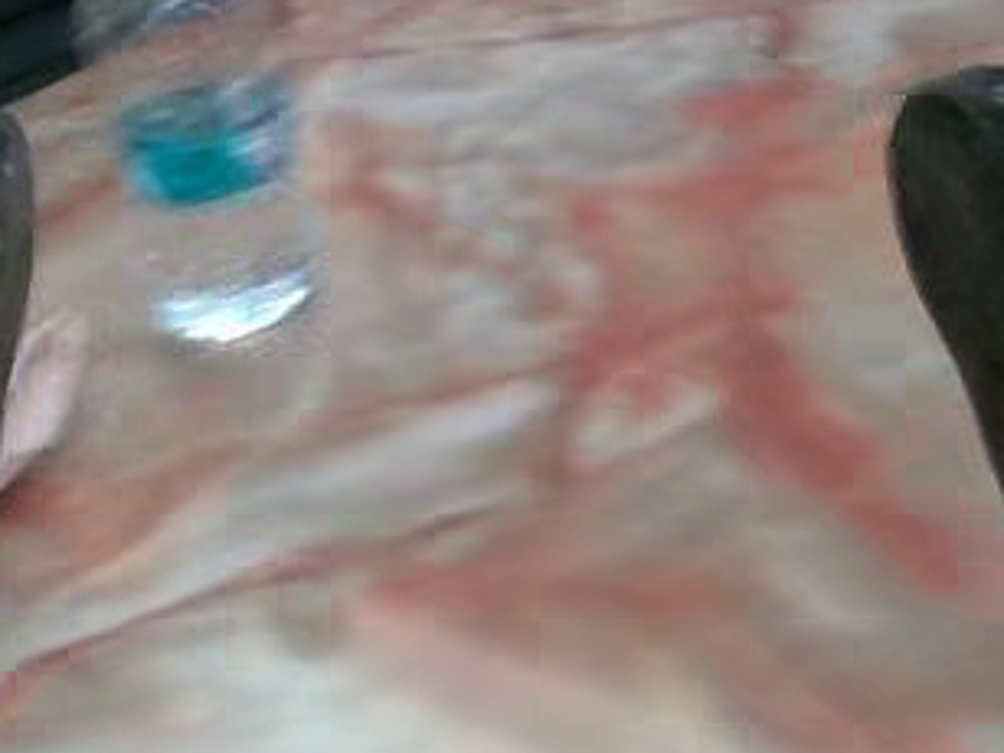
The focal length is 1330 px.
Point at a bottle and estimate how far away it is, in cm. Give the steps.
Pixel: (181, 24)
Opposite edges: (111, 115), (281, 68)
Span in pixels = √((281 - 111)² + (115 - 68)²) = 176 px
Real span ≈ 5.0 cm
Distance = focal length · real span / span in pixels = 1330 · 5.0 / 176 = 37.8 cm
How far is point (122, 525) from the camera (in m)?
0.32
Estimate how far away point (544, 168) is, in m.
0.48
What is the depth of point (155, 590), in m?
0.29
